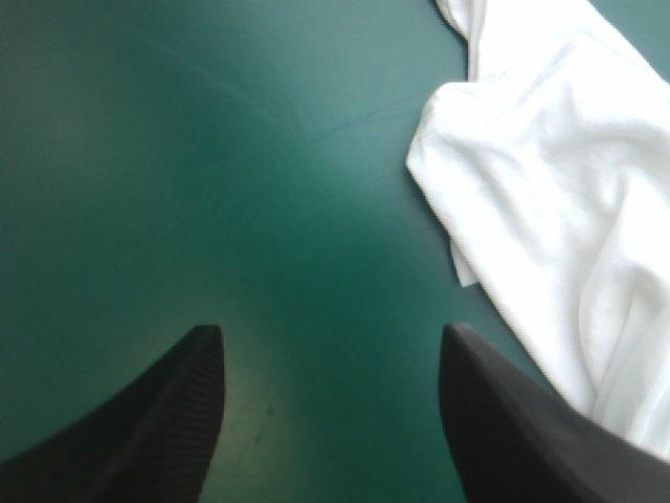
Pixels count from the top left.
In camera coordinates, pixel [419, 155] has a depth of 23 cm.
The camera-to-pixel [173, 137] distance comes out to 26 cm.
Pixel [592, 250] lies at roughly 23 cm from the camera.
